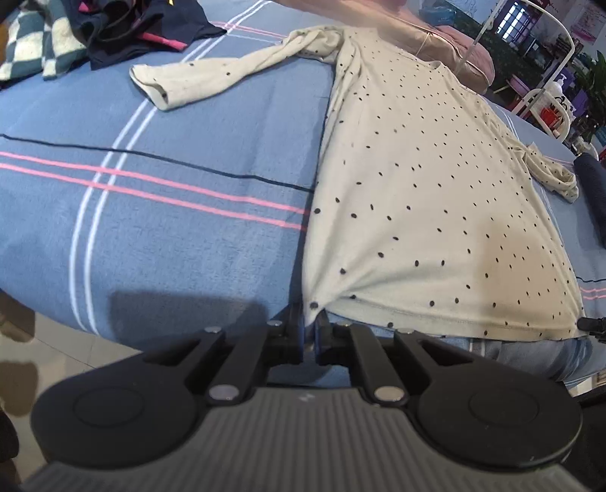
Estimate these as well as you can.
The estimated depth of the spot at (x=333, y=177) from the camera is 207 millimetres.
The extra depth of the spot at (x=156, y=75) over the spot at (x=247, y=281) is 58 millimetres.
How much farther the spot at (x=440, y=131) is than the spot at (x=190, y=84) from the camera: 126 millimetres.
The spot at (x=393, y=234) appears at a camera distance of 204 millimetres.
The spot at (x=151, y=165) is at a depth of 174 millimetres.
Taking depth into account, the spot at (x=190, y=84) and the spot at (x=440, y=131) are 321 millimetres apart.
